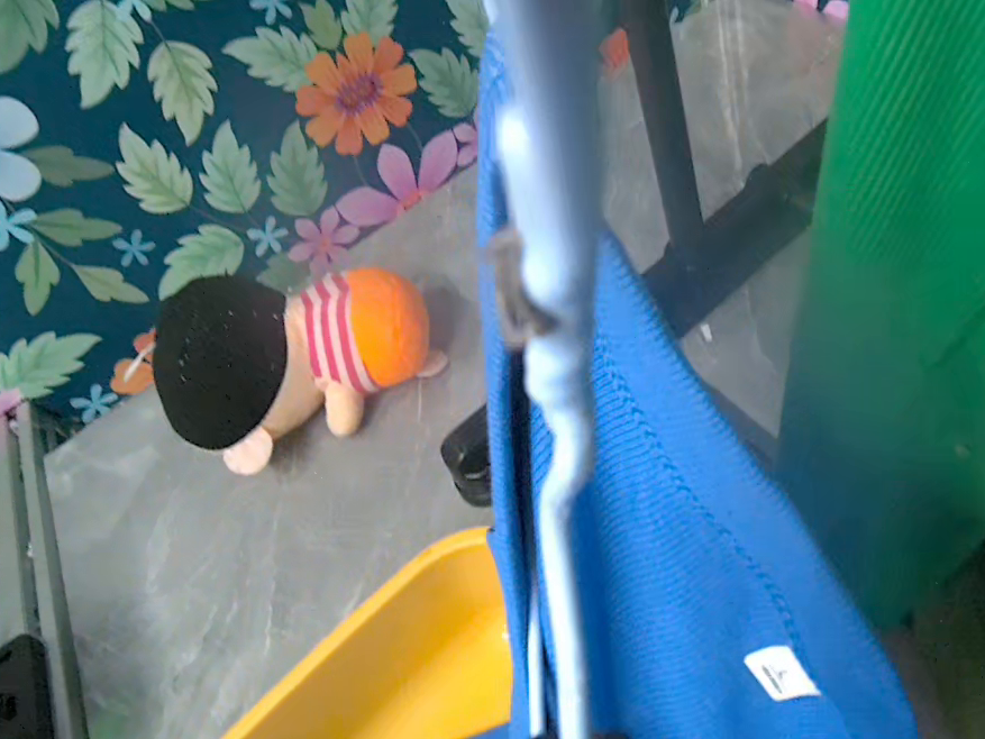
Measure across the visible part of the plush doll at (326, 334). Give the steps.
Actual span ≈ 17.3 cm
Endpoints: (162, 402), (421, 296)
Apparent span = √((421 − 162)² + (402 − 296)²) = 280 px
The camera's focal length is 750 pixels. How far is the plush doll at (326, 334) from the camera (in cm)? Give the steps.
Depth = focal length × actual span ÷ apparent span = 750 × 17.3 ÷ 280 = 46.3 cm
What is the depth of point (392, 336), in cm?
48.8
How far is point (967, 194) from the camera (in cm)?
13.1
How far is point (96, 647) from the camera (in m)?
0.465
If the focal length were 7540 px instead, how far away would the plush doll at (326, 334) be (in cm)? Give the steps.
Depth = focal length × actual span ÷ apparent span = 7540 × 17.3 ÷ 280 = 465.9 cm
